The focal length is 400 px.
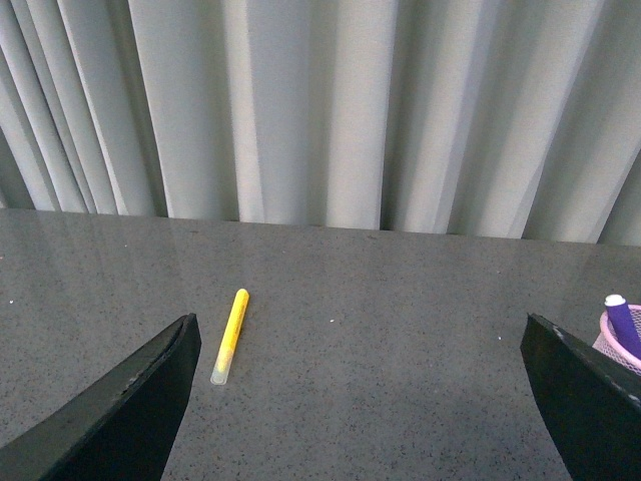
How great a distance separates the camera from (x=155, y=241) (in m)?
0.617

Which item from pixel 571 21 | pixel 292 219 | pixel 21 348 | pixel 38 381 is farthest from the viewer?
pixel 292 219

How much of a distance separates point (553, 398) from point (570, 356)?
1.2 centimetres

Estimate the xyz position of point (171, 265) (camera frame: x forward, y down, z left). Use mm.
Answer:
(563, 27, 210)

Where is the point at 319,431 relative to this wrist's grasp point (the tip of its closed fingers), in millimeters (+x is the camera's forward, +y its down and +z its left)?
(248, 141, 9)

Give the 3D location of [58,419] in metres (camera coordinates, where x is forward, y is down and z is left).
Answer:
(0.064, 0.028, 0.042)

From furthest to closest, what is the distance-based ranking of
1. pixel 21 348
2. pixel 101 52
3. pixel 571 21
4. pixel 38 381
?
pixel 101 52 → pixel 571 21 → pixel 21 348 → pixel 38 381

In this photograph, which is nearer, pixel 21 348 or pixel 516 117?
pixel 21 348

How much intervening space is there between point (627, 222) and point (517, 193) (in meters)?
0.215

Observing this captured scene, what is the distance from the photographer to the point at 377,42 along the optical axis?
51.1 cm

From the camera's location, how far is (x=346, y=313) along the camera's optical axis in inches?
19.18

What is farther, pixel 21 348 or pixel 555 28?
pixel 555 28

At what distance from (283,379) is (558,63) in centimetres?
51.9

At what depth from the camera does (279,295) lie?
0.512m

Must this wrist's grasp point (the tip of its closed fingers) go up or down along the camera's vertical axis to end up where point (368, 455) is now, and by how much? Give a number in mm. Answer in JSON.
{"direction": "down", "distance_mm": 153}

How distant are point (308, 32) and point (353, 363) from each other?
1.409 feet

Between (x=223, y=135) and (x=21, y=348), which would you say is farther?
(x=223, y=135)

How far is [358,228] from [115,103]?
42.1cm

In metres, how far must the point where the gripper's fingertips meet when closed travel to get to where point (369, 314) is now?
0.393

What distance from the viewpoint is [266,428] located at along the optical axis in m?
0.350

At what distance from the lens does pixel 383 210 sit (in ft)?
2.244

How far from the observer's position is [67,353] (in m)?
0.417

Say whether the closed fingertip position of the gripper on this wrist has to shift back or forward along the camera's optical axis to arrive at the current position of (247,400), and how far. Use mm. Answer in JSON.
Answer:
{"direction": "forward", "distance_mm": 273}

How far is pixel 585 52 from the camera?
50.2cm

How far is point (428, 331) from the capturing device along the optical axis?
1.528 ft

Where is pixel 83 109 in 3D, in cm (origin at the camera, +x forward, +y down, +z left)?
(58.0, -20.0, 34.7)

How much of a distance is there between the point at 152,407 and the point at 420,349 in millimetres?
398
